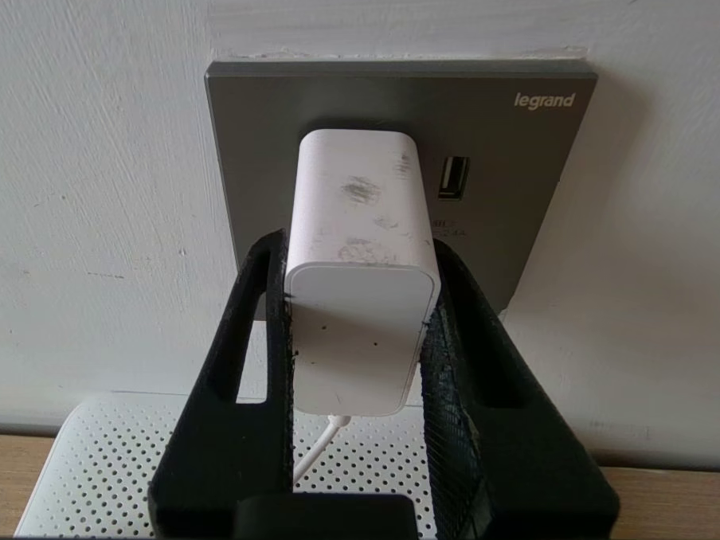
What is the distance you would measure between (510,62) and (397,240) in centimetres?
5.3

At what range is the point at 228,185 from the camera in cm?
13.7

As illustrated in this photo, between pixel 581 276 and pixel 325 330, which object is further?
pixel 581 276

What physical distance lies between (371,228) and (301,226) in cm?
1.4

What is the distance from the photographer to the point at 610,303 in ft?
0.603

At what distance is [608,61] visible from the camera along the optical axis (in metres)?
0.124

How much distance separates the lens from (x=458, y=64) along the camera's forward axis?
121mm

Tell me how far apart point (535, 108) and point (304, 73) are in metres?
0.054

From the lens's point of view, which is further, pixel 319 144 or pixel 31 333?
pixel 31 333

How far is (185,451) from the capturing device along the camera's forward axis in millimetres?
72

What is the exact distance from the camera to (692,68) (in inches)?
4.95

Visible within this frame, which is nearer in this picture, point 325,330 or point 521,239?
point 325,330

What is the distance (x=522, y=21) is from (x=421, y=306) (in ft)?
0.220

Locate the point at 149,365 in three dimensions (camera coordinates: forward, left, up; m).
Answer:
(0.220, 0.093, -0.042)

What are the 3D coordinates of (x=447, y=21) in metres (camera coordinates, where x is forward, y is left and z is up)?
(0.117, -0.019, 0.055)

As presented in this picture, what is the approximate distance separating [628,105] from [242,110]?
93mm

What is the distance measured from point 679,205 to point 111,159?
16.2 cm

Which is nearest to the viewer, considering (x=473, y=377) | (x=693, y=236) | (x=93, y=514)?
(x=473, y=377)

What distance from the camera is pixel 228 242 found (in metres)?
0.167

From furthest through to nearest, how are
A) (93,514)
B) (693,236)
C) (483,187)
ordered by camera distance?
1. (93,514)
2. (693,236)
3. (483,187)

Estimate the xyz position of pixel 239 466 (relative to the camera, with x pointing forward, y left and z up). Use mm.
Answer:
(71, 17, -28)

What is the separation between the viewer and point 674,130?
0.137 metres

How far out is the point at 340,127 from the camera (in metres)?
0.126
